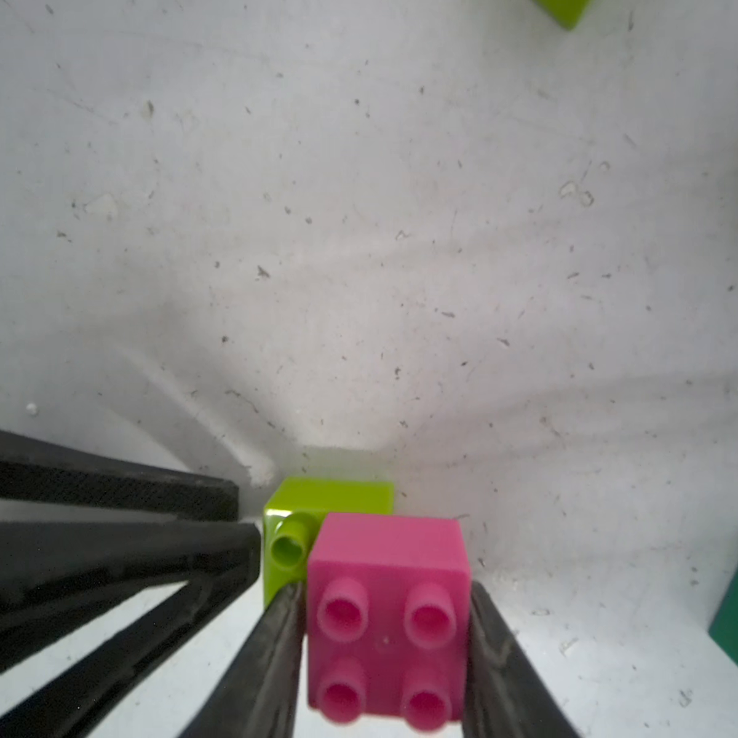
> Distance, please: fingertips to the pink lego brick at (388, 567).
About 23 millimeters.
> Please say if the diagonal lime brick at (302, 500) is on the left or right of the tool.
Left.
